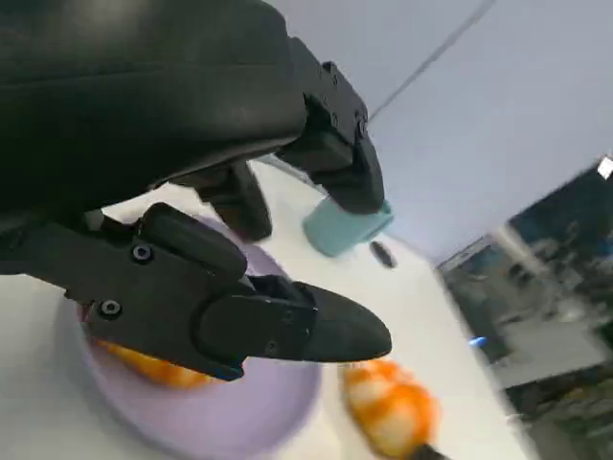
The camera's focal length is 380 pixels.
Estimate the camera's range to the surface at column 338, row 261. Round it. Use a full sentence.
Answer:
Measured from the camera, the surface at column 338, row 261 is 55cm away.
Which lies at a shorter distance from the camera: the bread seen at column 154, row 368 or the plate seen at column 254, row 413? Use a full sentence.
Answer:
In this photo, of the bread seen at column 154, row 368 and the plate seen at column 254, row 413, the one closer to the camera is the bread.
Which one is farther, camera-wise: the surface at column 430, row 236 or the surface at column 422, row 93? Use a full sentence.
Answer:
Depth comparison of the surface at column 430, row 236 and the surface at column 422, row 93: the farther is the surface at column 430, row 236.
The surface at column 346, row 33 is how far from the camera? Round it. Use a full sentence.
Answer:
The distance from the camera to the surface at column 346, row 33 is 45cm.
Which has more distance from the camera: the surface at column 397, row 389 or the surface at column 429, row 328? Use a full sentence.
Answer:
Comparing how far the surface at column 429, row 328 and the surface at column 397, row 389 are from the camera, the farther is the surface at column 429, row 328.
